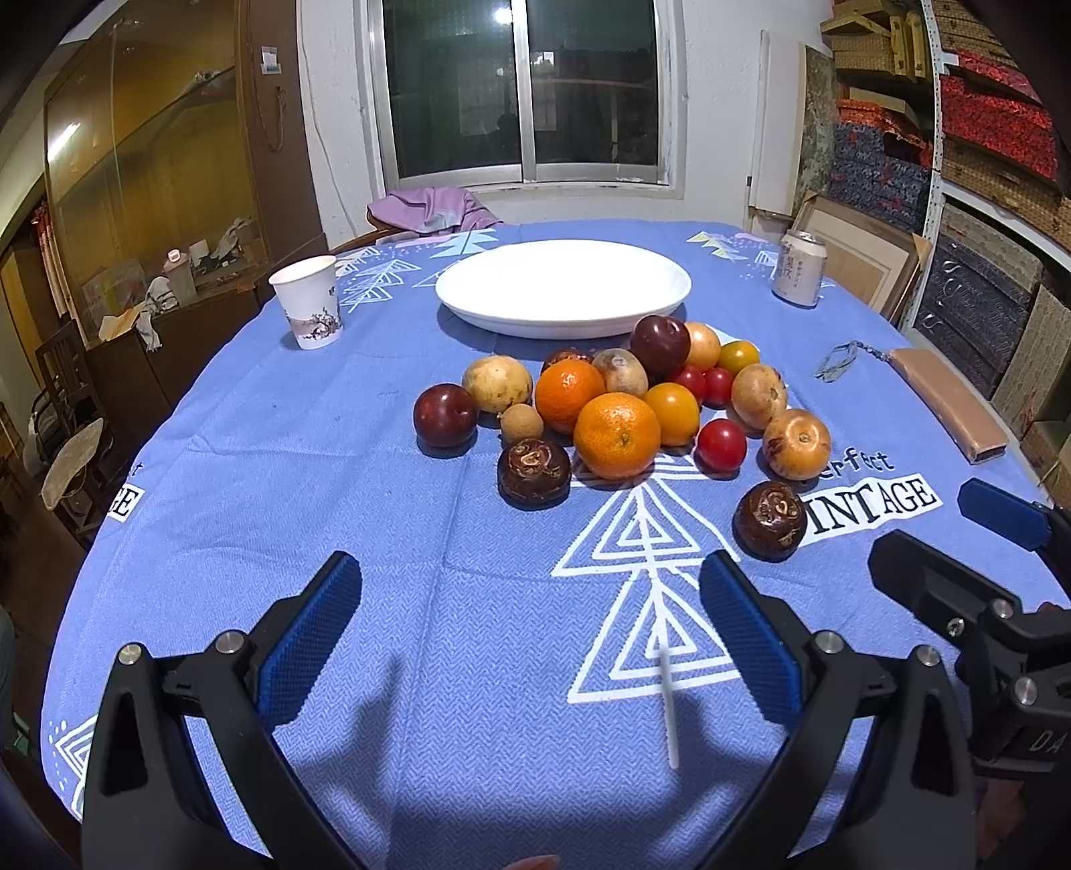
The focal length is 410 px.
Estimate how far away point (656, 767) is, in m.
0.112
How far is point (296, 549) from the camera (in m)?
0.195
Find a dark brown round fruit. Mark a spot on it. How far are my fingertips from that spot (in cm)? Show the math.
Where the fingertips would meet: pixel (528, 548), depth ≈ 13.1 cm
Dark brown round fruit: pixel (444, 412), depth ≈ 23.8 cm
Ahead = object depth − fingertip depth = 23.8 − 13.1 = 10.7 cm
Right of the fingertips ≈ -5.0 cm
Down from the fingertips ≈ -5.2 cm
Straight-line distance = √(ahead² + right² + down²) = √(10.7² + (-5.0)² + (-5.2)²) = 12.9 cm
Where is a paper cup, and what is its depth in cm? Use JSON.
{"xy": [302, 285], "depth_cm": 33.0}
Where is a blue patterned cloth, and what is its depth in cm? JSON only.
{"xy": [481, 720], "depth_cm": 13.2}
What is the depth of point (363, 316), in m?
0.431
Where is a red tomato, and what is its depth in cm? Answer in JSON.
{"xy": [723, 442], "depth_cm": 21.6}
